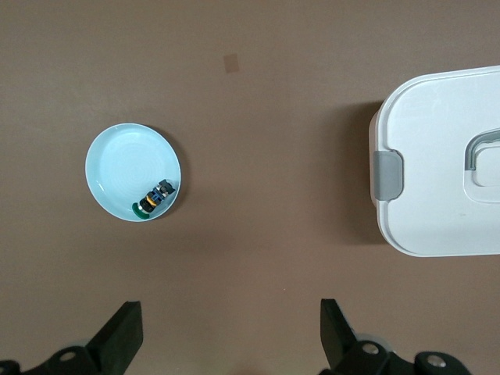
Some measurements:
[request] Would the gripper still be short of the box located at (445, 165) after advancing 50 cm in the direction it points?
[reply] No.
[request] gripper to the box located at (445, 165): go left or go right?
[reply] Right.
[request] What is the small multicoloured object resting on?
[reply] It is resting on a round, pale blue plate.
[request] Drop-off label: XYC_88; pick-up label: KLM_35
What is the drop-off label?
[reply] XYC_88
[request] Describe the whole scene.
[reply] A brown surface is seen from above, with a pale blue plate on the left holding a small dark object with green, white and yellow parts. A white lidded container with grey fittings sits at the right edge. Two black gripper fingers reach in from the bottom of the view.
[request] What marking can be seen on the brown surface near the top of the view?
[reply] There is a small, slightly darker brown rectangular patch.
